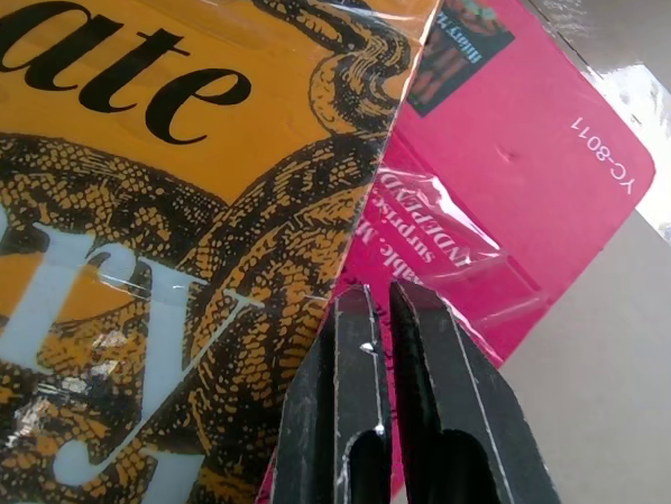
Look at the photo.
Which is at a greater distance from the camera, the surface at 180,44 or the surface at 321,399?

The surface at 180,44

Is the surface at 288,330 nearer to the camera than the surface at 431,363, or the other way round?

The surface at 431,363

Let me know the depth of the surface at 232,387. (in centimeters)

9.1 centimetres

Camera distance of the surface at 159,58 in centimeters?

10.6 centimetres

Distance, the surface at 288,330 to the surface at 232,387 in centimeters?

1.6 centimetres

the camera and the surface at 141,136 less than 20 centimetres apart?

Yes

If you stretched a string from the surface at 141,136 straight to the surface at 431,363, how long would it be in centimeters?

8.0 centimetres

